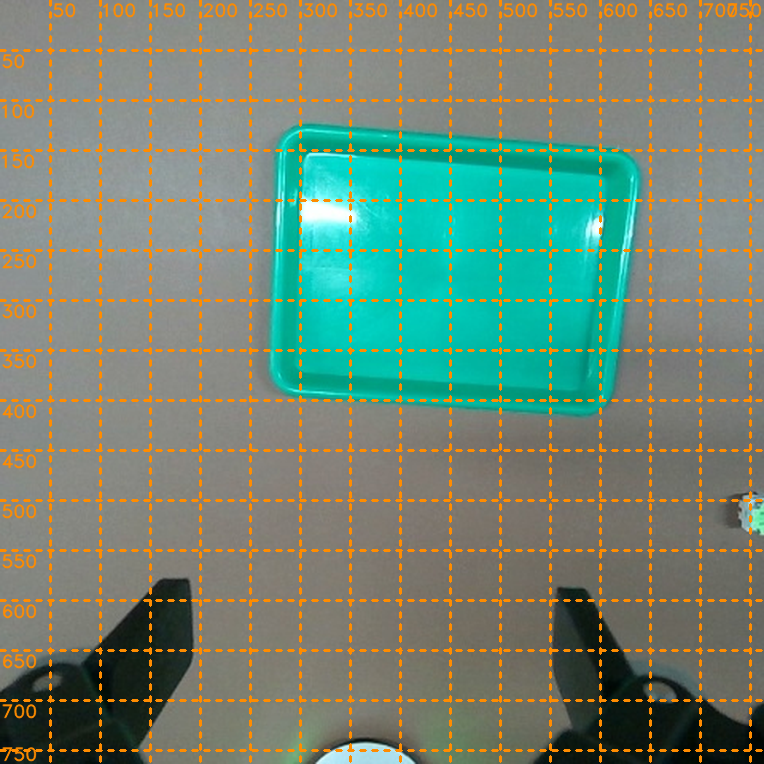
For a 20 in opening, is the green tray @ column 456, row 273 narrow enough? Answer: Yes
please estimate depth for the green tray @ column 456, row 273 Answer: 23.9 in
